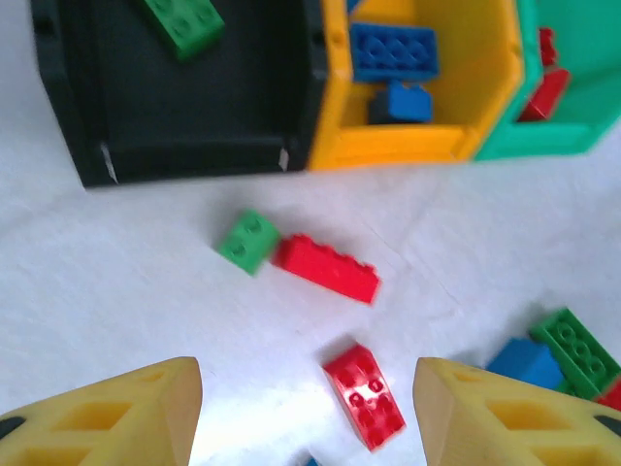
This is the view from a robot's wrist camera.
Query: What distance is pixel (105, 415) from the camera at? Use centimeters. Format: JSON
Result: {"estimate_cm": 7.1}
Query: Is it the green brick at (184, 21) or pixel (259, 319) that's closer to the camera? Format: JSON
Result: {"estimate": "green brick at (184, 21)"}
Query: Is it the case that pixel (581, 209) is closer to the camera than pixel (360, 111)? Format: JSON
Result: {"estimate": false}
